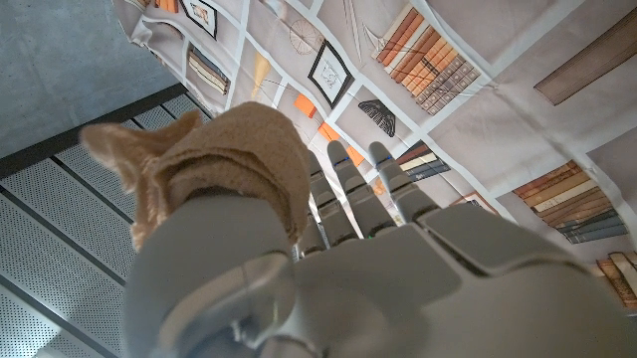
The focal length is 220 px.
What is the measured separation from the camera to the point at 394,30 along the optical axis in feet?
1.425

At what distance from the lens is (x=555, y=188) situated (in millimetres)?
450

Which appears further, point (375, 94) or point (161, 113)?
point (161, 113)

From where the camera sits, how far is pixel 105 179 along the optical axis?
1148 millimetres

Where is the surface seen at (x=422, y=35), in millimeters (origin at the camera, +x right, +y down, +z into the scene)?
(208, -260, 423)

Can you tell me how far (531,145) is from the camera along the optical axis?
17.00 inches

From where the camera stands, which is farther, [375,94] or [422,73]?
[375,94]

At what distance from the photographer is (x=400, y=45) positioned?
0.445 metres

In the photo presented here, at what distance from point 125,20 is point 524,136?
1222 millimetres

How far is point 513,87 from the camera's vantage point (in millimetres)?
403

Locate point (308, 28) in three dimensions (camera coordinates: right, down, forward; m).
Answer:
(-0.013, -0.329, 0.511)

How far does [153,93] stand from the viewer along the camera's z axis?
1.464 metres

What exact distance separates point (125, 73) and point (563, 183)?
1.746 metres

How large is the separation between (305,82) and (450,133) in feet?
1.208

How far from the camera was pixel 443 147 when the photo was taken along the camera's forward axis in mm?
510

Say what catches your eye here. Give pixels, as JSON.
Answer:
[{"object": "roll", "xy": [224, 163]}]

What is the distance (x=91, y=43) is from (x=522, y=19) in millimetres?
1432

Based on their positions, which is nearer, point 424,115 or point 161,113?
point 424,115
